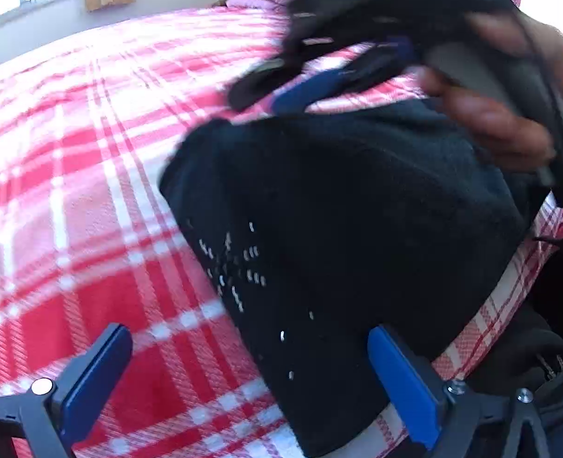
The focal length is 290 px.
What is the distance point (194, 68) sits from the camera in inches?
12.41

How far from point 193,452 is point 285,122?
0.16 meters

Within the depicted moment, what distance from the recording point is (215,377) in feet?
0.35

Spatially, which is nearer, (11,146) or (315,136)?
(315,136)

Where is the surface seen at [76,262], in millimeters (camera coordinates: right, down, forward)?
(-104, 16, 117)

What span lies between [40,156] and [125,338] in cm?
18.6

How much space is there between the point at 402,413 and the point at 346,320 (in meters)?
0.05

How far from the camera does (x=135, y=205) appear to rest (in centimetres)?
14.8

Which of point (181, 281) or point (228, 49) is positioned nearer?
point (181, 281)

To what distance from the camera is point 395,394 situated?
3.20 inches

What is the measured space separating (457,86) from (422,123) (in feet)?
0.26

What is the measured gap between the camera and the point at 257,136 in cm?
13.7

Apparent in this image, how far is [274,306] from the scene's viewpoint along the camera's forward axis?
110mm

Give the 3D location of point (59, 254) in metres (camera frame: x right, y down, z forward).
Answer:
(-0.117, 0.012, 0.117)

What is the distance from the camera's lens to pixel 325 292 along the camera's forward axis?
0.383 ft

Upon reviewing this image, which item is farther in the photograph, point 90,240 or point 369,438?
point 90,240

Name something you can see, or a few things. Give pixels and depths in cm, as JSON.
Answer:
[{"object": "bed", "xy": [24, 214], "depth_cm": 12.6}, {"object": "pants", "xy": [331, 223], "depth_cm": 12.7}]

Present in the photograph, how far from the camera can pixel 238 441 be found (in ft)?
0.30
